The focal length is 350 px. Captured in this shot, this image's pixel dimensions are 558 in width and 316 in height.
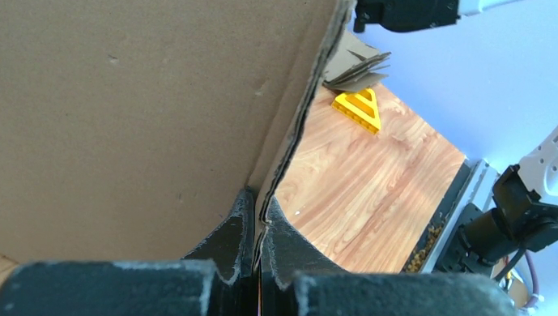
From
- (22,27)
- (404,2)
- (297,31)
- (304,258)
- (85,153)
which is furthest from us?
(404,2)

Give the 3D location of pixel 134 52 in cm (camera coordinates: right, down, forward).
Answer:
(-4.9, -3.6, 11.5)

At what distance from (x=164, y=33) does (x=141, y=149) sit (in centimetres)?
4.9

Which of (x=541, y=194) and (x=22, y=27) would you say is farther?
(x=541, y=194)

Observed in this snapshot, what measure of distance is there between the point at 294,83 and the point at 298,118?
1.1cm

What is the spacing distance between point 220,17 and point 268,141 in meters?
0.042

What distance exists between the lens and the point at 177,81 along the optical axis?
0.116 m

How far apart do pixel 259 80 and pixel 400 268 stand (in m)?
0.409

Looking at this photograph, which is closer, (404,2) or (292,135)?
(292,135)

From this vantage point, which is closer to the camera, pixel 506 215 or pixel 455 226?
pixel 506 215

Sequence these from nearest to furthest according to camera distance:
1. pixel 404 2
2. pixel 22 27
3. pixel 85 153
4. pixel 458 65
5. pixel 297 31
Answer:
1. pixel 297 31
2. pixel 22 27
3. pixel 85 153
4. pixel 404 2
5. pixel 458 65

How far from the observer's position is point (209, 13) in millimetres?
103

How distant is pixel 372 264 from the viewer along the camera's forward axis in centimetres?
43.1

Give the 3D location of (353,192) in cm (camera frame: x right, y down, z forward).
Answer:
(10.5, 4.9, 50.2)

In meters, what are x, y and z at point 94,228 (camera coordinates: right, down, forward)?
(-0.099, 0.038, 0.182)

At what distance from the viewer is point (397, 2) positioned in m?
0.259

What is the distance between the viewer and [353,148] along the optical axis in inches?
22.63

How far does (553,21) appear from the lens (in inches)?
25.12

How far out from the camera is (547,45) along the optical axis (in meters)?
0.655

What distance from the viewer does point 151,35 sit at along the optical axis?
4.35 inches

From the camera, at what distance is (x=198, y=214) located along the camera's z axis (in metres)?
0.146

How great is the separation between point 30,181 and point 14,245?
93mm

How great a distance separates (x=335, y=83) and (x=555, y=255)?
492mm
